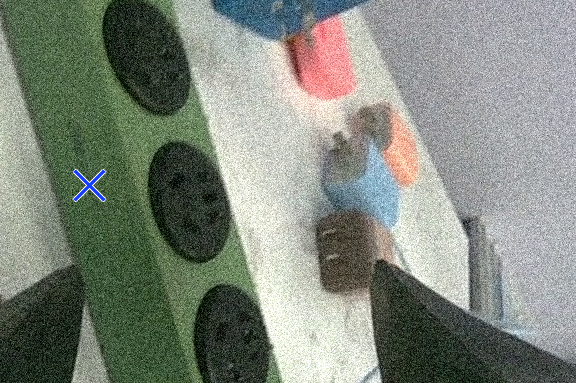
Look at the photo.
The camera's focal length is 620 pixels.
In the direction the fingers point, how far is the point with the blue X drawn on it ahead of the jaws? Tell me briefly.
Approximately 3.3 cm.
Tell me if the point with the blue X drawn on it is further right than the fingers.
No.
